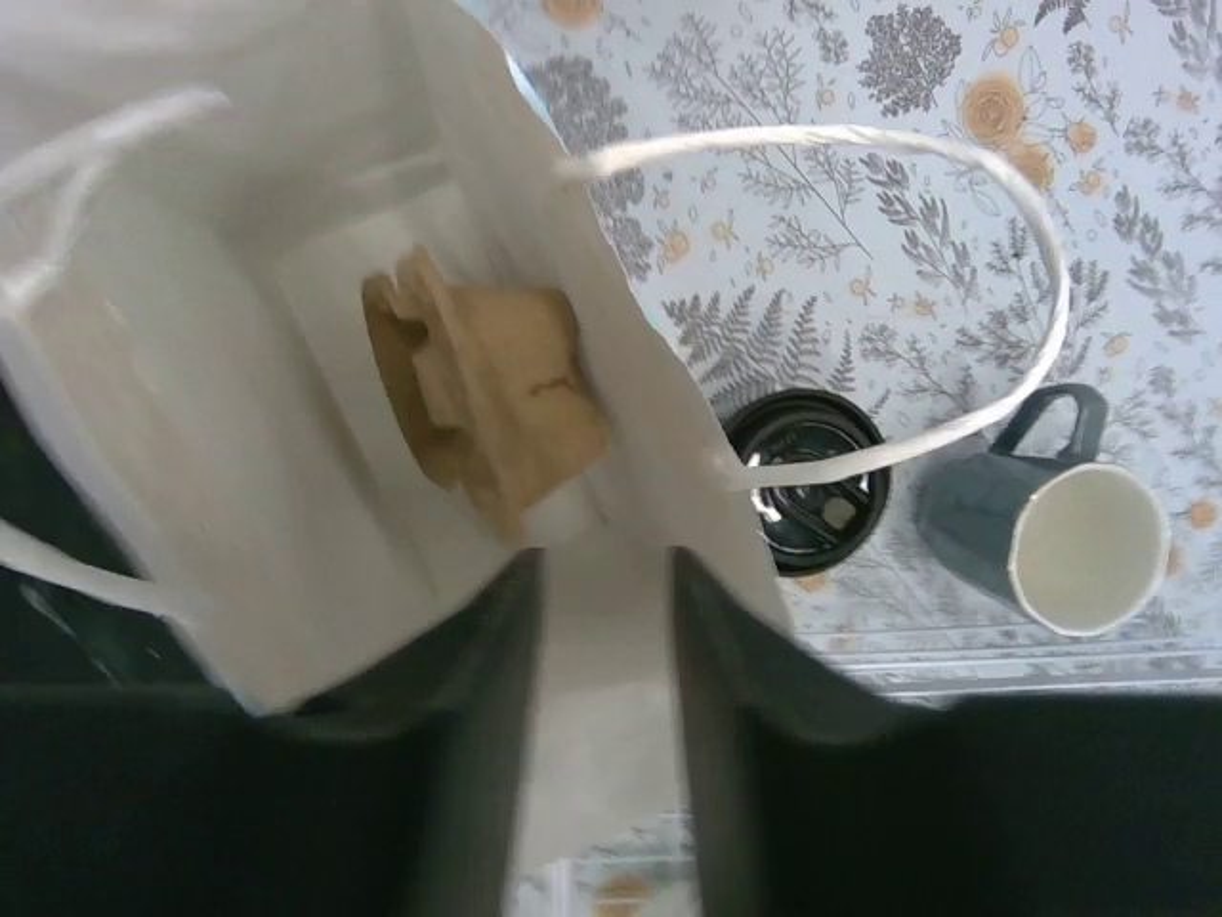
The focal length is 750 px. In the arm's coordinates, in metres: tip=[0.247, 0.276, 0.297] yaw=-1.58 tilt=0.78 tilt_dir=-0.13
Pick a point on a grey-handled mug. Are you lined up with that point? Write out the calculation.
Grey-handled mug: at (1062, 535)
Spot straight below the gripper: (556, 451)
Gap right in the image ≈ 0.250 m
Gap up in the image ≈ -0.039 m
Image right, in the arm's axes = (cos(yaw), sin(yaw)) = (cos(-1.58), sin(-1.58)) = (-0.009, -1.000)
Image up, in the arm's axes = (-sin(yaw), cos(yaw)) = (1.000, -0.009)
Move = gap right × image right + gap up × image up = 0.250 × (-0.009, -1.000) + (-0.039) × (1.000, -0.009) = (-0.041, -0.250) m
Goal = tip + move = (0.247, 0.276) + (-0.041, -0.250) = (0.206, 0.026) m
Length of the move = √((-0.041)² + (-0.250)²) = 0.253 m
Lined up (within 0.02 m)? 0.253 ≥ 0.02, so no
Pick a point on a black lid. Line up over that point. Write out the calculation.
Black lid: at (821, 524)
Spot straight below the gripper: (556, 451)
Gap right in the image ≈ 0.116 m
Gap up in the image ≈ -0.026 m
Image right, in the arm's axes = (cos(yaw), sin(yaw)) = (cos(-1.58), sin(-1.58)) = (-0.009, -1.000)
Image up, in the arm's axes = (-sin(yaw), cos(yaw)) = (1.000, -0.009)
Move = gap right × image right + gap up × image up = 0.116 × (-0.009, -1.000) + (-0.026) × (1.000, -0.009) = (-0.027, -0.116) m
Goal = tip + move = (0.247, 0.276) + (-0.027, -0.116) = (0.220, 0.160) m
Length of the move = √((-0.027)² + (-0.116)²) = 0.119 m
Lined up already (within 0.02 m)? 0.119 ≥ 0.02, so no
